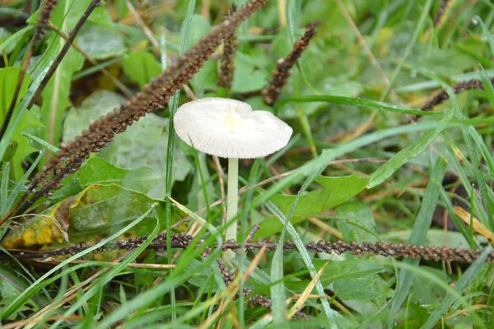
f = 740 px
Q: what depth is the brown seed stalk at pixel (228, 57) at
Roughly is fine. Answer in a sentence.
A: Looking through the camera, the brown seed stalk at pixel (228, 57) is about 26 centimetres away.
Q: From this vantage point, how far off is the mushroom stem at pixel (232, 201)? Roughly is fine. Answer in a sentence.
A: From where the picture was taken, the mushroom stem at pixel (232, 201) is about 22 centimetres away.
